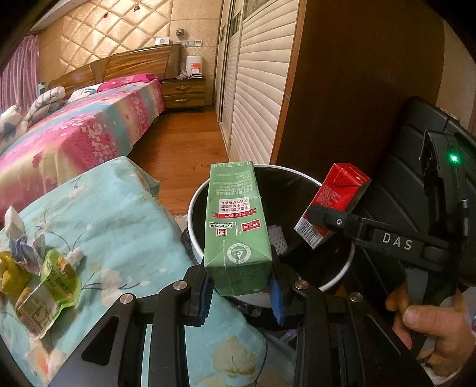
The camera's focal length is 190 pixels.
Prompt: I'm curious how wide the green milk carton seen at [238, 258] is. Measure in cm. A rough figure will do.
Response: approximately 3 centimeters

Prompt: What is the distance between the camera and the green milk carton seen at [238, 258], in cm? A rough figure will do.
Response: approximately 8 centimeters

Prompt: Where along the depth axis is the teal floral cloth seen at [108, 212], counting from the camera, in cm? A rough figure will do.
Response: approximately 22 centimeters

